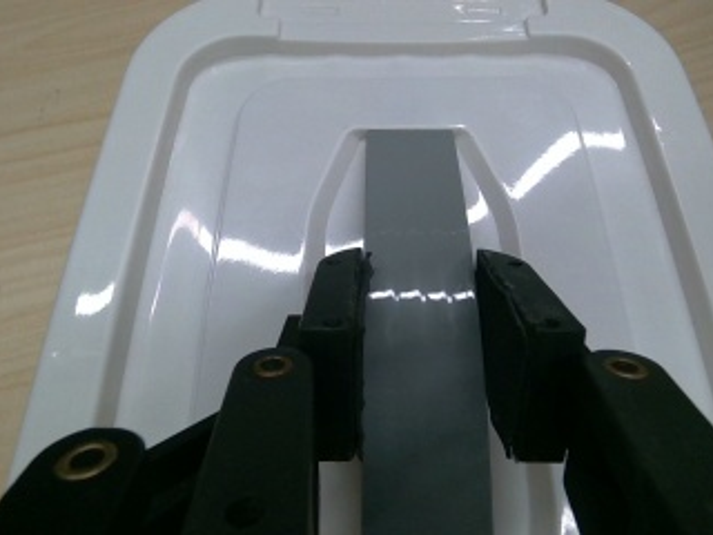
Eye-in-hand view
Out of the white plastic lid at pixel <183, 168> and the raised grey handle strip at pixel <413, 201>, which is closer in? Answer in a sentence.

Between the raised grey handle strip at pixel <413, 201> and the white plastic lid at pixel <183, 168>, the nearer to the camera turns out to be the raised grey handle strip.

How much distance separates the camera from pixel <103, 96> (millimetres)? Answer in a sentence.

Relative to the camera, pixel <103, 96> sits at a depth of 202 millimetres.

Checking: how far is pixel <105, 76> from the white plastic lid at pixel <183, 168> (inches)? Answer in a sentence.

The Euclidean distance from pixel <105, 76> to the white plastic lid at pixel <183, 168> measures 4.4 inches.

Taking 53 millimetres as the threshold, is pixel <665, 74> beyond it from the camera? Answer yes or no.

Yes.

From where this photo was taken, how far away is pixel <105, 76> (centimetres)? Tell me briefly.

The camera is separated from pixel <105, 76> by 20.7 centimetres.

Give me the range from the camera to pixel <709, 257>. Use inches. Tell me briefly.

Pixel <709, 257> sits 4.0 inches from the camera.

